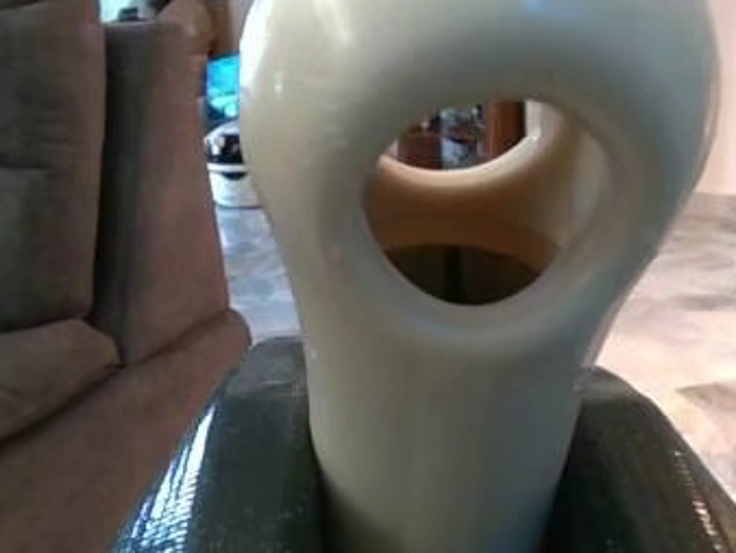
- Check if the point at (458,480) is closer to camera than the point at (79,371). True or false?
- True.
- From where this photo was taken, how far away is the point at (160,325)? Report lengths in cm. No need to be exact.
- About 101 centimetres.
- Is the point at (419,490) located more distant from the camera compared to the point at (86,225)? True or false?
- False.
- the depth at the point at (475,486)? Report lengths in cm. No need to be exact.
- About 7 centimetres.
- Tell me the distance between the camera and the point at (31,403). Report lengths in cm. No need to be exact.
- About 87 centimetres.
